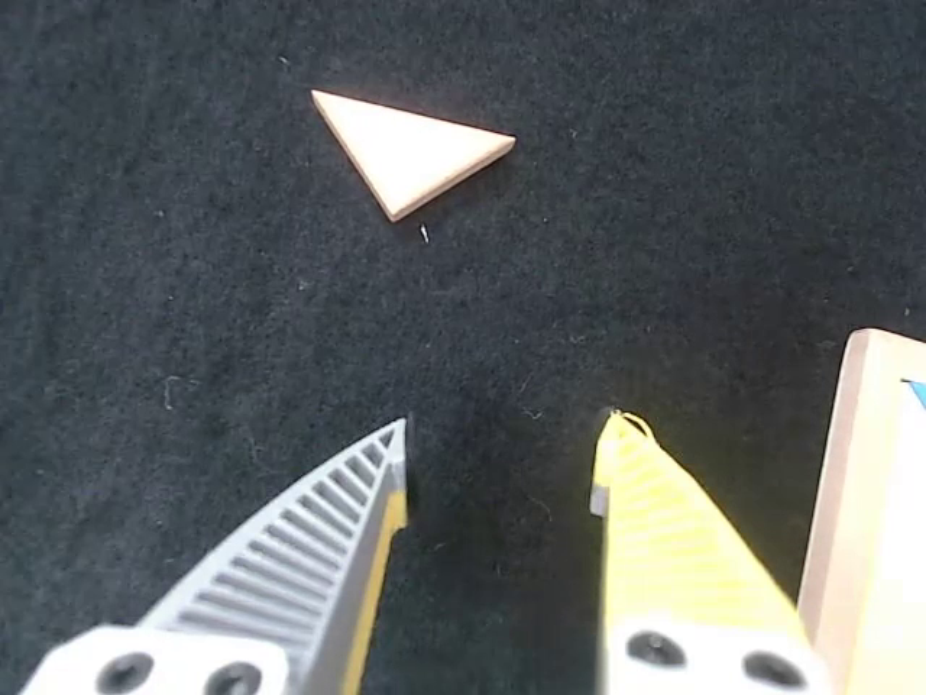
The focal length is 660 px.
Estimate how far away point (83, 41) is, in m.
0.163
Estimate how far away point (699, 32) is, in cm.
17.2
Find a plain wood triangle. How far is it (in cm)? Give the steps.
Position in the image: (413, 145)
Edge pixels: (389, 218), (414, 113)
Size in pixels = √((414 − 389)² + (218 − 113)²) = 108 px
Physical size ≈ 2.6 cm
Depth = focal length × physical size ÷ size in pixels = 660 × 2.6 ÷ 108 = 15.9 cm
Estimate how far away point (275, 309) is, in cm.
15.8
